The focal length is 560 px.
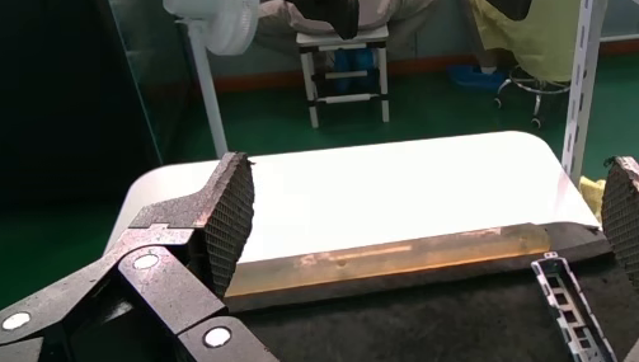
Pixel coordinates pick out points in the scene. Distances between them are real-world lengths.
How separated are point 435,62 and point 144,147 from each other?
5.019 feet

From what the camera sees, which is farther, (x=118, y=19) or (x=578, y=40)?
(x=118, y=19)

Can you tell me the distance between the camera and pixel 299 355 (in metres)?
0.511

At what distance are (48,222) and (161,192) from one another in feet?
5.331

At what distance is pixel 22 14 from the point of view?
168.5cm

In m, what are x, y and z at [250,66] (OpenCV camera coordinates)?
(-0.333, -0.573, 2.803)

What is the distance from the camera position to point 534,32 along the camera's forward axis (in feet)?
6.960

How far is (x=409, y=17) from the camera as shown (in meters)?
2.379

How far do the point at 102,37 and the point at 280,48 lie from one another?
0.835 meters

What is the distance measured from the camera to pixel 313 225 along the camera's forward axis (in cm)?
69.4

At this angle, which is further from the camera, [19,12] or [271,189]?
[19,12]

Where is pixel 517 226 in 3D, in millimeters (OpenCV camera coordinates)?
(224, 52, 608)

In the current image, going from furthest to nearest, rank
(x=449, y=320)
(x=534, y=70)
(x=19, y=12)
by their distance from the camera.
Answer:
1. (x=534, y=70)
2. (x=19, y=12)
3. (x=449, y=320)

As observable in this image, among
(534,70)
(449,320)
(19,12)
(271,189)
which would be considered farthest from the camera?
(534,70)

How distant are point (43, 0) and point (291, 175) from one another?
1.248 meters

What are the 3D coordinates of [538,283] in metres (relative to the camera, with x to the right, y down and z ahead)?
(0.219, 0.104, 0.538)

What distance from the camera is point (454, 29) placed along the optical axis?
2716 millimetres

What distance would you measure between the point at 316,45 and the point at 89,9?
879 millimetres

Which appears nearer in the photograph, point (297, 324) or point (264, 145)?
point (297, 324)

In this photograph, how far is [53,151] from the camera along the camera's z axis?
1.986 m

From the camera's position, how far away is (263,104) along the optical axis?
107.07 inches

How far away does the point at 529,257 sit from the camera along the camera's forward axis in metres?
0.560

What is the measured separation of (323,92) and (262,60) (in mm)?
415
